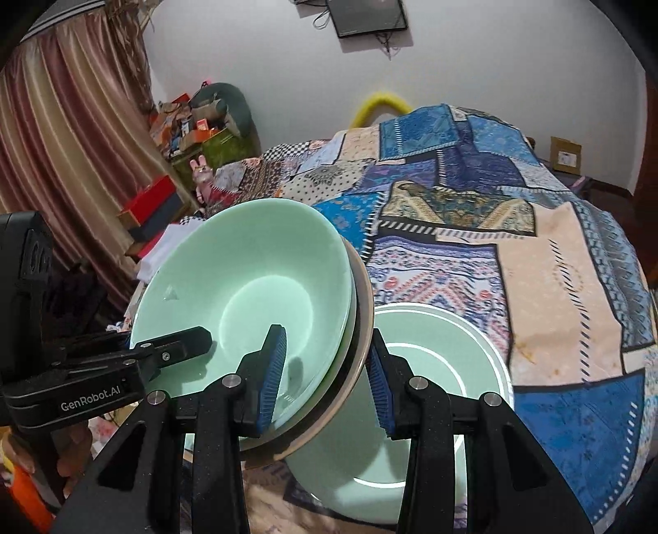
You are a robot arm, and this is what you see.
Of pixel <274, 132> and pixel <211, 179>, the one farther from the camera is pixel <274, 132>.
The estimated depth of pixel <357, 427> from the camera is 18 centimeters.
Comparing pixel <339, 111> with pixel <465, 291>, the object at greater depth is pixel <339, 111>.
